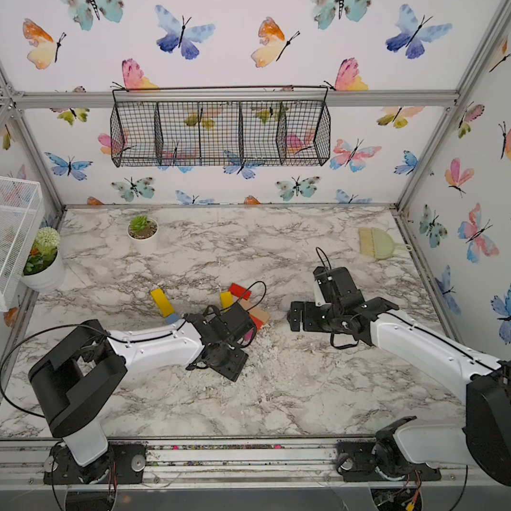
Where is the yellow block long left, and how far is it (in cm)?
(167, 310), 98.3 cm
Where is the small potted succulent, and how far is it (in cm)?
(142, 230), 105.8 cm
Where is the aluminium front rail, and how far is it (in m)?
(307, 459), 0.763 m
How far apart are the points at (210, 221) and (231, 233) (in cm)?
8.5
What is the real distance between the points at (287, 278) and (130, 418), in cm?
55.3
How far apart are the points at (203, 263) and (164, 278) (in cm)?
12.8
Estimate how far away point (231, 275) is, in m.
1.060
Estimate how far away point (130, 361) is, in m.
0.484
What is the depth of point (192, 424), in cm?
80.8
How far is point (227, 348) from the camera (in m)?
0.746
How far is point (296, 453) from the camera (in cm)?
77.3
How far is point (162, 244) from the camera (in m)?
1.132
